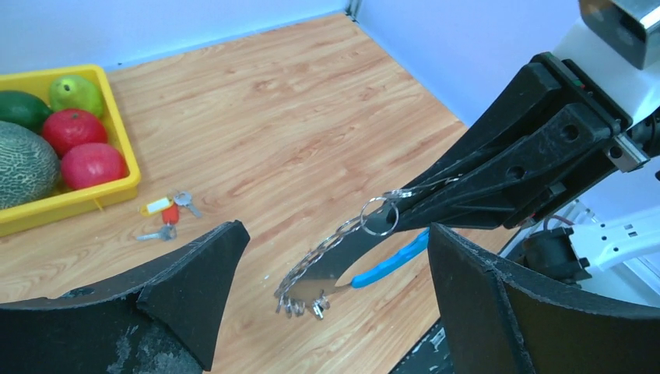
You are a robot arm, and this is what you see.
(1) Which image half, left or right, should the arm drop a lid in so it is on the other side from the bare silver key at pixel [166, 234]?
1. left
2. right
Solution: 2.
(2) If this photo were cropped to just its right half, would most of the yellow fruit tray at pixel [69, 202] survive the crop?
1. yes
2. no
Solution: 2.
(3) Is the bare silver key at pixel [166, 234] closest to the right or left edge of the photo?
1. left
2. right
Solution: 1.
